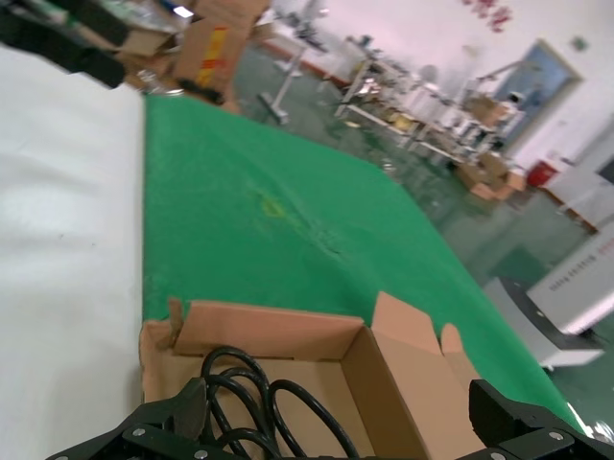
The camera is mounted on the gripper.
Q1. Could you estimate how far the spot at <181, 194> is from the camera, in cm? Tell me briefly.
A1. Somewhere near 46 centimetres.

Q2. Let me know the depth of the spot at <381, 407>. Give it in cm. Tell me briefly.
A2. The camera is 33 centimetres from the spot at <381, 407>.

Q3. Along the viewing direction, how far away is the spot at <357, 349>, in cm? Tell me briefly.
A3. It's about 37 centimetres away.

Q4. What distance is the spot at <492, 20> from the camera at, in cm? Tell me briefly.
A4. Looks like 452 centimetres.

